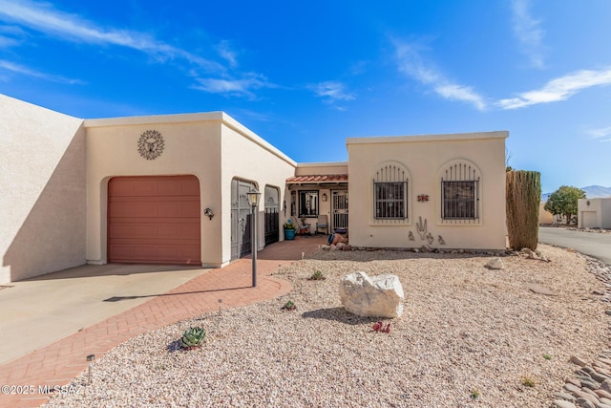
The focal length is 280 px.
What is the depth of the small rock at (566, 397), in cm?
250.2
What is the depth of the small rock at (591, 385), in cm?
267.6
